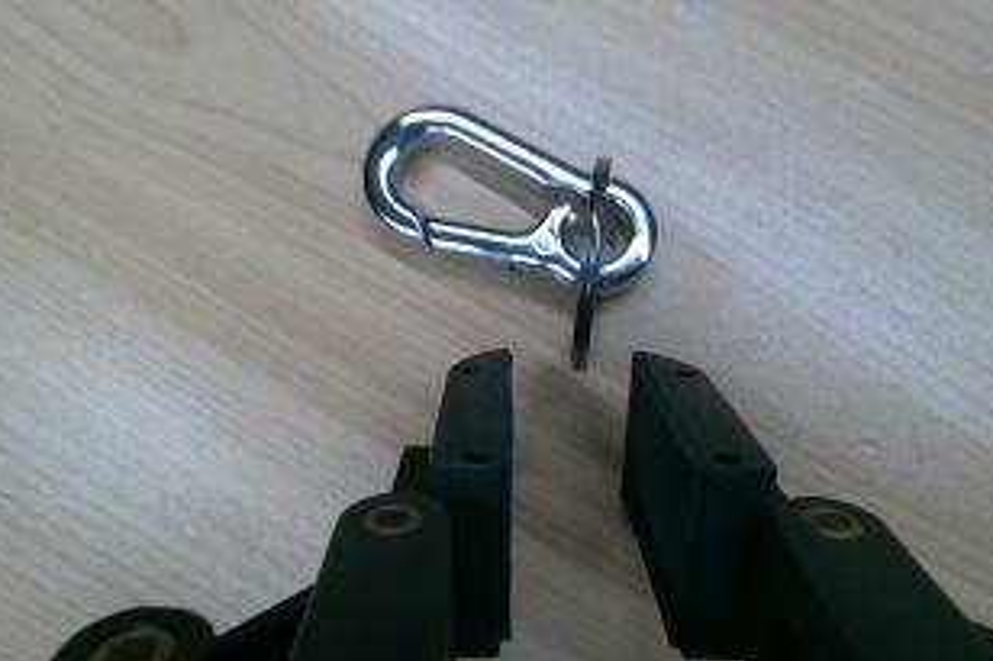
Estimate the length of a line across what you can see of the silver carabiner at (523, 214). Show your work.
Real size ≈ 4.5 cm
Edges: (398, 120), (616, 285)
Size in the image = √((616 - 398)² + (285 - 120)²) = 273 px
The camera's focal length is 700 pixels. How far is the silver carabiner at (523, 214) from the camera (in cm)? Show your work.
Distance = focal length × real size / size in the image = 700 × 4.5 / 273 = 11.5 cm
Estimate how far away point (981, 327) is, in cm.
11.3
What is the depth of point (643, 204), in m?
0.114
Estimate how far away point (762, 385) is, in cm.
11.3
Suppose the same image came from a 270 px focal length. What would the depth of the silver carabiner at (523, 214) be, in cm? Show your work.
Distance = focal length × real size / size in the image = 270 × 4.5 / 273 = 4.5 cm
